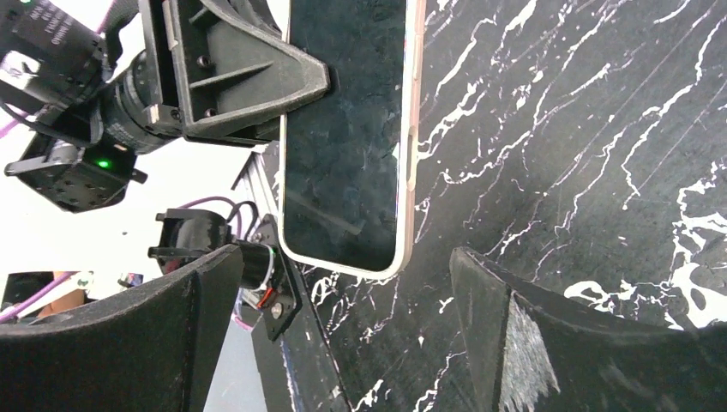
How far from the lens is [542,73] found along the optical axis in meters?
0.274

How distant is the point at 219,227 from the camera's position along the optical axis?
0.445 meters

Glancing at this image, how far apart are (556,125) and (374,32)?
0.528 ft

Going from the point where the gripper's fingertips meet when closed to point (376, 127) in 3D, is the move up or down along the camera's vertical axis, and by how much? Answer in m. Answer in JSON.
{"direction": "up", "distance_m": 0.052}

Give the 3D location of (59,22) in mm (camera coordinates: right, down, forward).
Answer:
(-179, -110, 217)

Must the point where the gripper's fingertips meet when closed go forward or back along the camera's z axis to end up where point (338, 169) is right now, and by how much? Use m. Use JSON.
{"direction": "forward", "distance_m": 0.021}

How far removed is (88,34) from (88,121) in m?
0.066

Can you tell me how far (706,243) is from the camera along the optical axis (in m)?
0.175

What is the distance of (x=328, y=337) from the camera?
14.79 inches

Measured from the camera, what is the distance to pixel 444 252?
0.294m

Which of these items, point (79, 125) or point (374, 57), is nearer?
point (374, 57)

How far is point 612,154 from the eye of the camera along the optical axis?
220 mm

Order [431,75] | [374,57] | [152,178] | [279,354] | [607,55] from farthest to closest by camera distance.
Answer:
[152,178] > [279,354] > [431,75] > [607,55] > [374,57]

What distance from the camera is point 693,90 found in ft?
0.648

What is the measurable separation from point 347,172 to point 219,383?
1.672 ft

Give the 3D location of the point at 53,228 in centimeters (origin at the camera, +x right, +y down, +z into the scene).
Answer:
(-31.8, 1.9, 37.7)

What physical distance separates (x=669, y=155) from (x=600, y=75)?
0.238 ft

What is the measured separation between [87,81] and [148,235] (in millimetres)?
228

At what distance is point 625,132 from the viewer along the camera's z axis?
0.217 metres

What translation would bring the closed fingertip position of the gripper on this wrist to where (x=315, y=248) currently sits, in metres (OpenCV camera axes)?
(-0.016, 0.001, 0.032)

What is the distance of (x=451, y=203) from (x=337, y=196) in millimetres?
157

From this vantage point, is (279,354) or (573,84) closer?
(573,84)

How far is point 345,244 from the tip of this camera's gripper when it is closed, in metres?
0.021

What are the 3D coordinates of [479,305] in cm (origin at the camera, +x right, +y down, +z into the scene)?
(3.5, 2.9, 11.3)

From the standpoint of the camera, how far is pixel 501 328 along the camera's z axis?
0.096m

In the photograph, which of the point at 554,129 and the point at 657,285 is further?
the point at 554,129

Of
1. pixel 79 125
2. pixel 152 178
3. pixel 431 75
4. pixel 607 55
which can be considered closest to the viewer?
pixel 607 55
